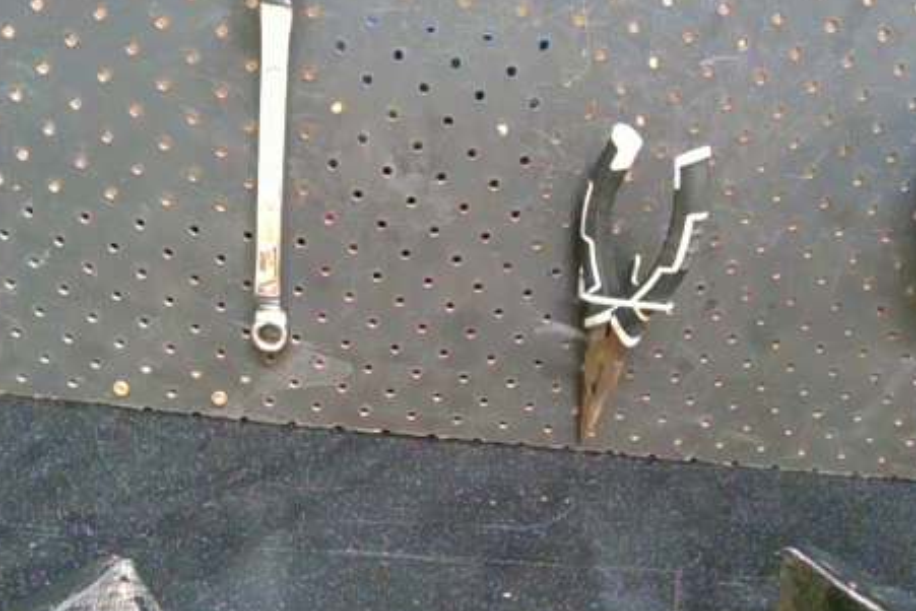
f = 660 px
Q: Quick one: in the hand's frame, is the wrench at x=273, y=37 up or down from the tool line, and how far in cm?
A: Up 6.9cm
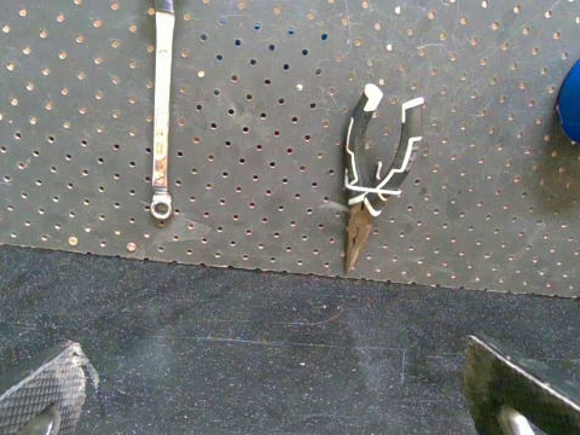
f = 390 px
Q: Quick one: in the hand's frame, is the wrench at x=160, y=109 up or down from the tool line, and how far in cm?
A: Up 1.2cm
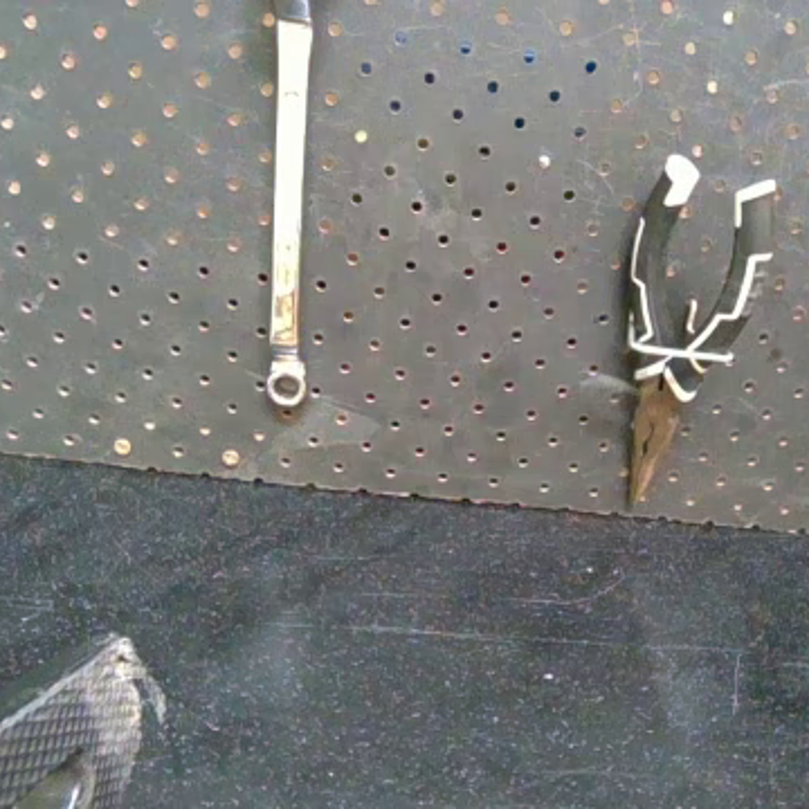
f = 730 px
Q: Quick one: in the hand's frame, is the pegboard at x=21, y=201 up or down from the tool line, and how far in cm?
A: Up 1.4cm
